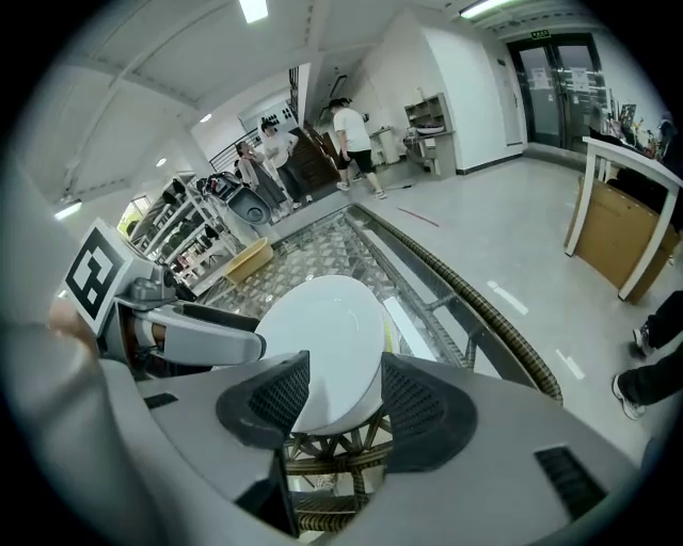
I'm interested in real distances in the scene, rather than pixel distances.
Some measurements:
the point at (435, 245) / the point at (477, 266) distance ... 0.4 m.
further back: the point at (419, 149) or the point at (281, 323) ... The point at (419, 149).
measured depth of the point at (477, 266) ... 0.9 m.
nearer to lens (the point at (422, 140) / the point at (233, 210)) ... The point at (233, 210).
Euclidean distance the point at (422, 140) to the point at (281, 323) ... 3.1 m.
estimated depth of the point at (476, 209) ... 1.3 m.
